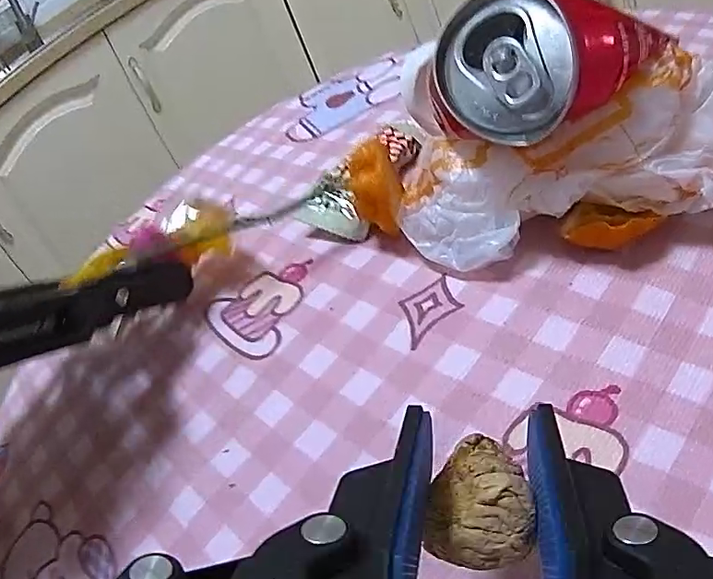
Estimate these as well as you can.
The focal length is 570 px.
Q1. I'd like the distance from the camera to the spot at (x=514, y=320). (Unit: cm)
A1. 18.8 cm

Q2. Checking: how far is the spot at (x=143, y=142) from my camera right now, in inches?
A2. 46.1 in

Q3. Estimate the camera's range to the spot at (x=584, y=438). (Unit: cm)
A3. 14.8 cm

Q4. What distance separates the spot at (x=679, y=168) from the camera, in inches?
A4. 6.4 in

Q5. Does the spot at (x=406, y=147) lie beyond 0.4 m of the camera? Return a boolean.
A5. False

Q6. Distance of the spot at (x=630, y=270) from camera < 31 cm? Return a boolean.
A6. True

